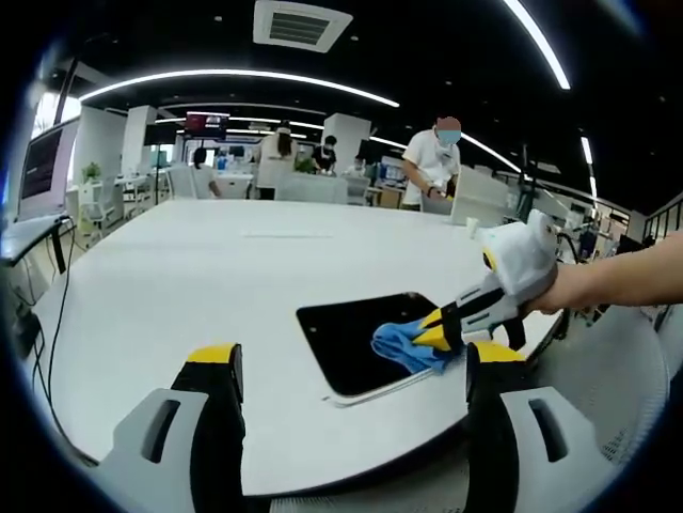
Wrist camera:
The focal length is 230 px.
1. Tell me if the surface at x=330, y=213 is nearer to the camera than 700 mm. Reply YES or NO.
NO
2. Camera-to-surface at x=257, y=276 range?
about 389 mm
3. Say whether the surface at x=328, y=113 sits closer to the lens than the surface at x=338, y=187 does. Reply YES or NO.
NO
